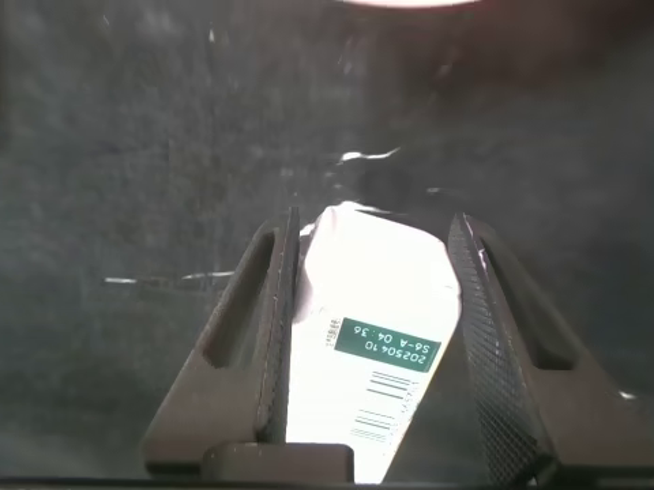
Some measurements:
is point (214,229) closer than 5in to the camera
no

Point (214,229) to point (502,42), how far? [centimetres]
My estimate is 12.5cm.

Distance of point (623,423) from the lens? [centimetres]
7.1cm from the camera.

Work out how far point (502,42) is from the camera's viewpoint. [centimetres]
13.9cm, roughly.

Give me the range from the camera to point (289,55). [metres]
Roughly 0.152m from the viewpoint.

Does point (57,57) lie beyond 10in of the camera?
no

